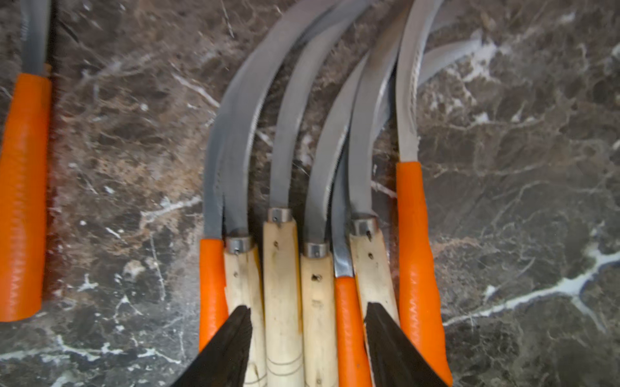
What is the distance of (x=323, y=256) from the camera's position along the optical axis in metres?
0.132

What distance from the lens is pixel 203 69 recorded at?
13.6 centimetres

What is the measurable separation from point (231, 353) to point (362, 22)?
0.171 metres

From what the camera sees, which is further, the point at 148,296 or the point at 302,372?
the point at 148,296

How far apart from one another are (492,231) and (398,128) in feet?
0.314

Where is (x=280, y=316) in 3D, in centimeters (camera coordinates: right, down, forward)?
(-1.7, 6.8, 12.7)

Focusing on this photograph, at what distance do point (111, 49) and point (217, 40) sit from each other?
66 millimetres

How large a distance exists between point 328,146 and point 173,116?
0.101 meters

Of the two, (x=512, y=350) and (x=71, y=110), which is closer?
(x=71, y=110)

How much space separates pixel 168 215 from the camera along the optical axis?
147 mm

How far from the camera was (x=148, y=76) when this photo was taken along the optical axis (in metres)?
0.137

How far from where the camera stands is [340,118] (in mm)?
131

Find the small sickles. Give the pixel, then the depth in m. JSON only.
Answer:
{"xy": [281, 284], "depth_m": 0.127}

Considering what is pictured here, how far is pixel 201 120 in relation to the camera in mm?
140

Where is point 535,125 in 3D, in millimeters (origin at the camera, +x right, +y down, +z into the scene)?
(148, -41, 141)

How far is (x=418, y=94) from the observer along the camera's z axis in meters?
0.138

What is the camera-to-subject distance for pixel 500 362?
0.526ft
